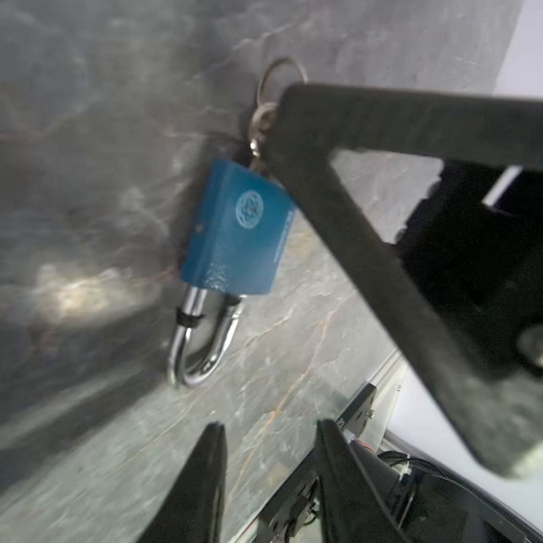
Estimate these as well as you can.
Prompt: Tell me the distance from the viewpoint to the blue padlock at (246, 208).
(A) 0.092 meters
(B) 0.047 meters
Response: (A)

